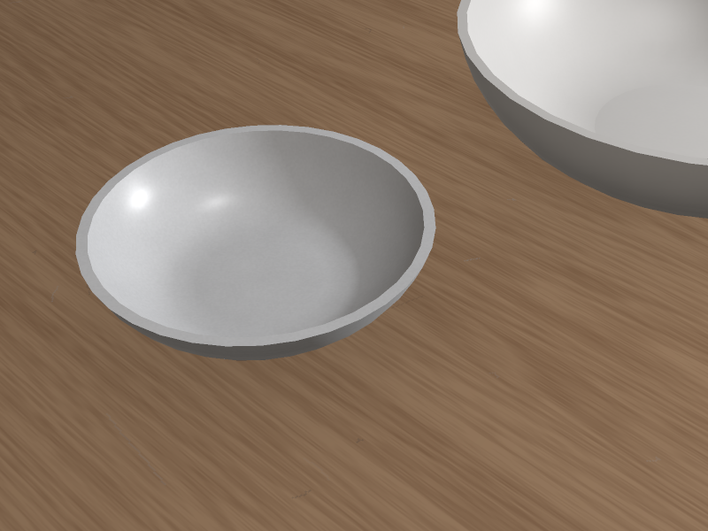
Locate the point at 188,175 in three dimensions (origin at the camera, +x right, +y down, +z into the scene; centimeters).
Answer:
(-4.8, -2.6, 32.4)

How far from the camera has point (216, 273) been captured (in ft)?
1.011

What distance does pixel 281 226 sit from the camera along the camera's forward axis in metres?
0.324

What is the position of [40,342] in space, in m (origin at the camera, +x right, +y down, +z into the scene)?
(-0.083, 0.020, 0.294)

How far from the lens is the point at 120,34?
0.424 meters

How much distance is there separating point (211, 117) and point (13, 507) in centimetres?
16.6

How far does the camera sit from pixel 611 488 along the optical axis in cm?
25.3

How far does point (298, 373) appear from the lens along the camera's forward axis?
28.3cm

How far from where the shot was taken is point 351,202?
1.054ft

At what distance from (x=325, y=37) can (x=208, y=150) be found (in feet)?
0.364

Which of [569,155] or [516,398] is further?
[569,155]

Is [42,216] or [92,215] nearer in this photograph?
[92,215]

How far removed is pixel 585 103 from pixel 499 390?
0.133 m

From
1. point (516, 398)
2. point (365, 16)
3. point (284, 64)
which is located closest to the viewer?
point (516, 398)

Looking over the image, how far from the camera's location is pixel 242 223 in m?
0.325

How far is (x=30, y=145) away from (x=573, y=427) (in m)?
0.203

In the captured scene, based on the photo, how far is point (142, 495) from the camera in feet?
0.836
